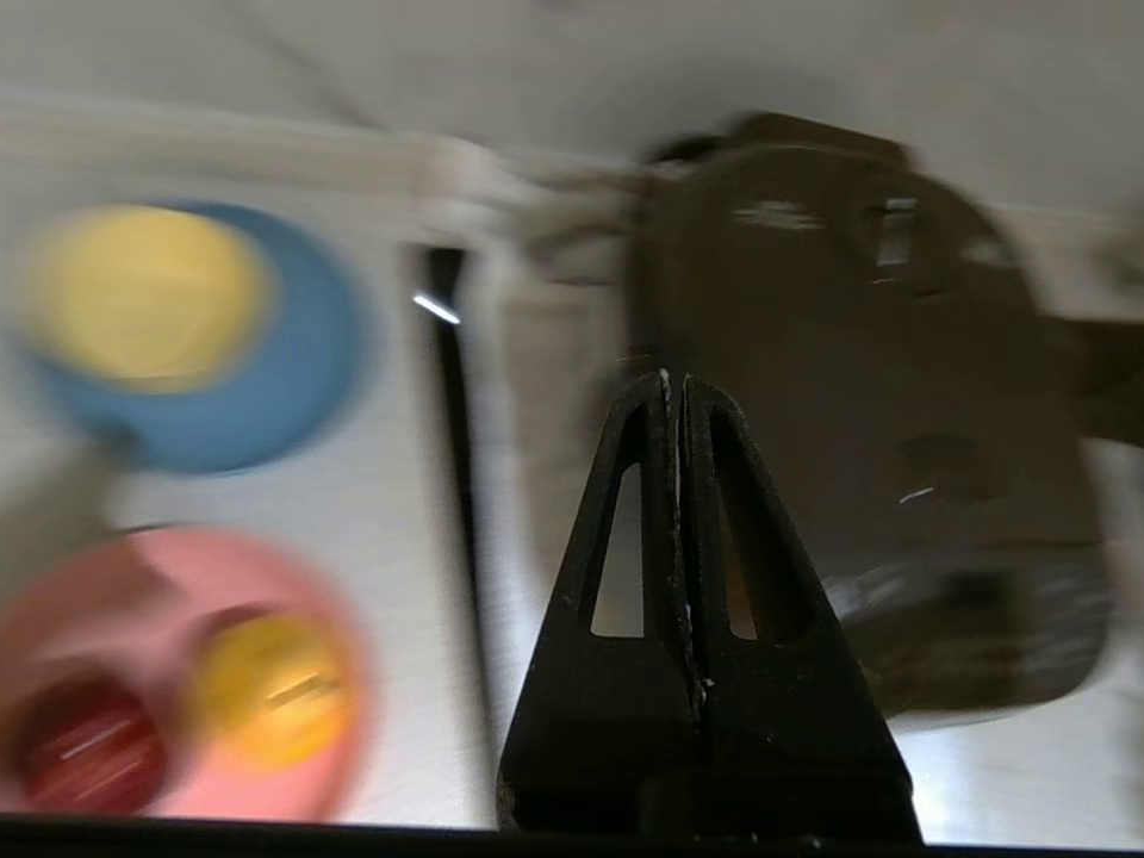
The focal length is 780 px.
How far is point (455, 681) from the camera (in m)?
0.470
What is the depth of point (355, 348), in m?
0.535
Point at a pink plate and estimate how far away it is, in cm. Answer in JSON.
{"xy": [124, 609], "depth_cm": 41.4}
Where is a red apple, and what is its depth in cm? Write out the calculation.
Location: (92, 754)
Opposite edges: (20, 743), (166, 747)
Size in the image = sqrt((166 - 20)**2 + (747 - 743)**2) = 146 px
True size ~ 6.1 cm
Depth = focal length * true size / size in the image = 780 * 6.1 / 146 = 32.6 cm
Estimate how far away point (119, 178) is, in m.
0.532
